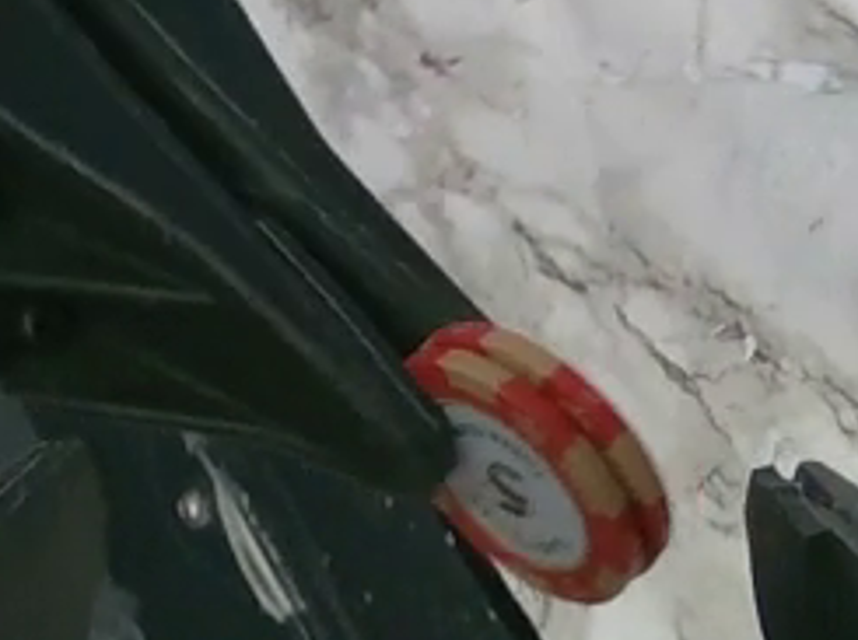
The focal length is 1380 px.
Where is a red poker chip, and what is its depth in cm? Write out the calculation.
Position in the image: (530, 494)
Edge pixels: (407, 361), (621, 587)
Apparent size = √((621 - 407)² + (587 - 361)²) = 311 px
True size ≈ 4.0 cm
Depth = focal length · true size / apparent size = 1380 · 4.0 / 311 = 17.7 cm
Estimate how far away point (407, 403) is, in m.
0.175
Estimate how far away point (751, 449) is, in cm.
35.0
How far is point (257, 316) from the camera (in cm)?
17.6
